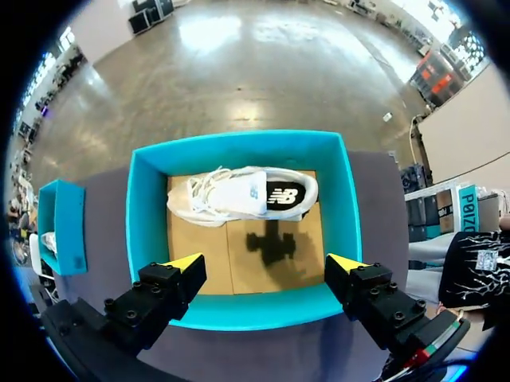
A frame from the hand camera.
The span of the shoe at (224,195) from edge to edge is 0.08 meters.
From the camera's viewpoint, the closer of the shoe at (224,195) and the shoebox at (275,288) is the shoe.
